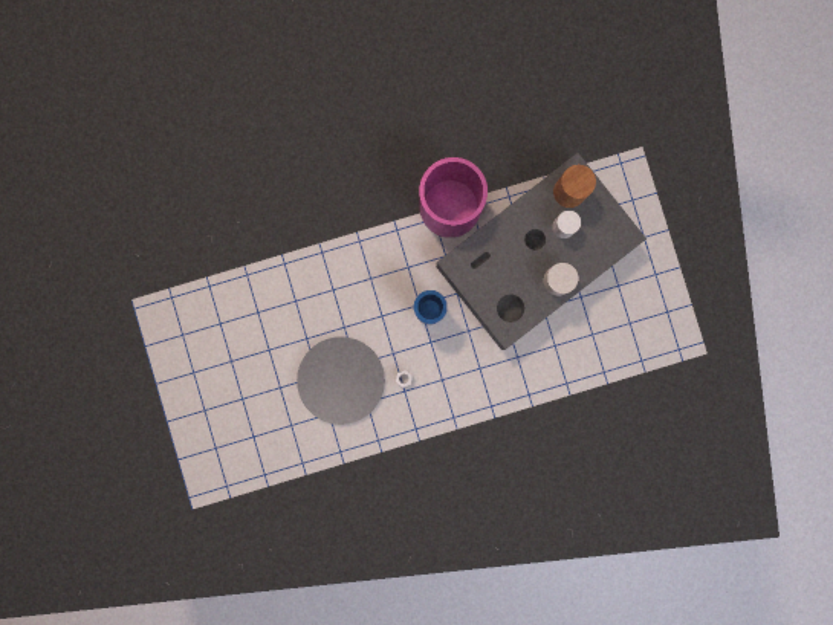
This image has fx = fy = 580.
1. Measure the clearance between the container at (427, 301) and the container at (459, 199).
2.5 inches
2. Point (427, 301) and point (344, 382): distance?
4.9 inches
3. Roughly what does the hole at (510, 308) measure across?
1.1 inches
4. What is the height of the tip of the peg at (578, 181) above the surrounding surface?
1.4 inches
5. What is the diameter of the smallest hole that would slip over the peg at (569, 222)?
0.9 inches
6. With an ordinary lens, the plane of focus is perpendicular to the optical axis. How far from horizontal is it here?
5 deg
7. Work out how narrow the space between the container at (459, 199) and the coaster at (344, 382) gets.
5.5 inches
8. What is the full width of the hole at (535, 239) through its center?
0.9 inches
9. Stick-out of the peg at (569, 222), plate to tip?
0.8 inches
